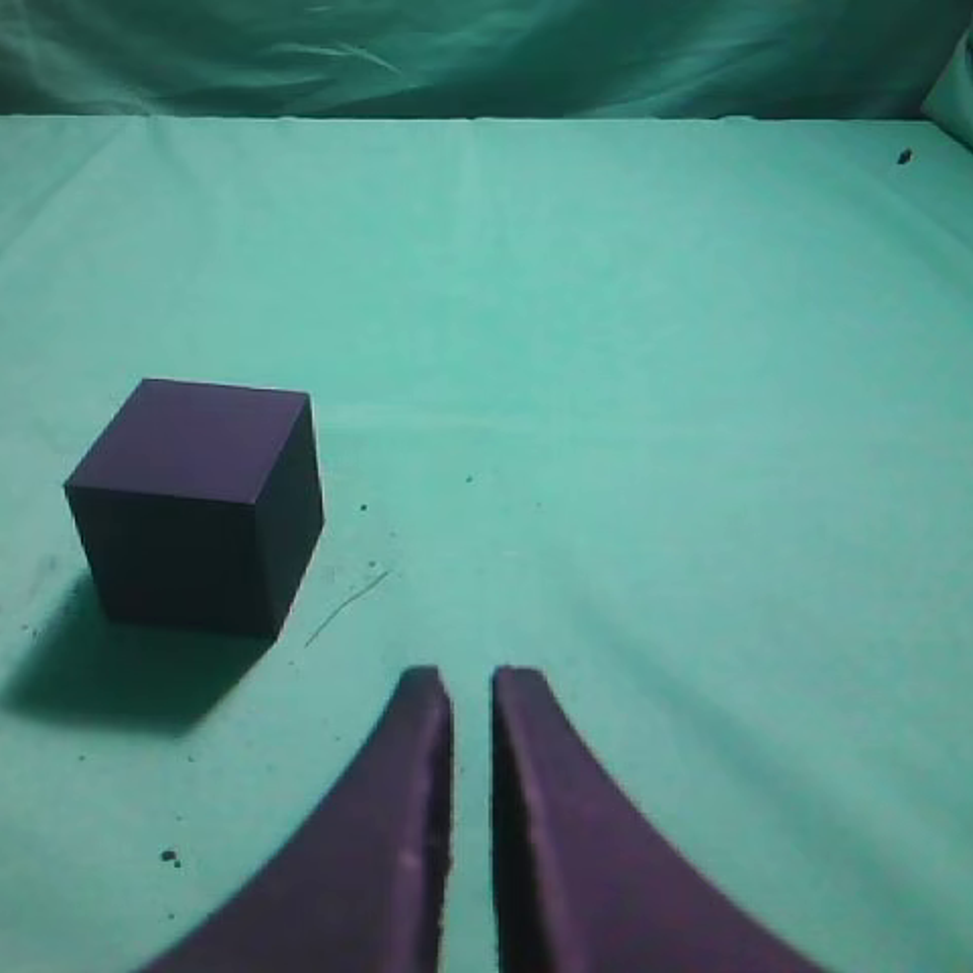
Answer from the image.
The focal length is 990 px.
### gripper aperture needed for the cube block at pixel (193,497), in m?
about 0.080 m

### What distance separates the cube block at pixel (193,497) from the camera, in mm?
about 262 mm

